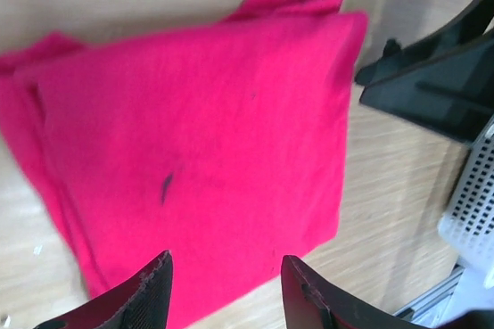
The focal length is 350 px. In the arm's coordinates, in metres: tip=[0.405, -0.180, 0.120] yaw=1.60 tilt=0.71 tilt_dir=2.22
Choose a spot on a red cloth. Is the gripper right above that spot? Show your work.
Red cloth: pixel (192, 142)
Where the gripper would land: (152, 195)
Gap right in the picture ≈ 0.027 m
Gap up in the picture ≈ 0.028 m
Picture right, in the arm's axes = (cos(yaw), sin(yaw)) = (cos(1.60), sin(1.60)) = (-0.029, 1.000)
Picture up, in the arm's axes = (-sin(yaw), cos(yaw)) = (-1.000, -0.029)
Move = gap right * picture right + gap up * picture up = 0.027 * (-0.029, 1.000) + 0.028 * (-1.000, -0.029) = (-0.029, 0.026) m
Goal = tip + move = (0.405, -0.180) + (-0.029, 0.026) = (0.376, -0.154) m
Distance to move = sqrt((-0.029)^2 + 0.026^2) = 0.039 m
Lined up (within 0.02 m)? 0.039 >= 0.02, so no
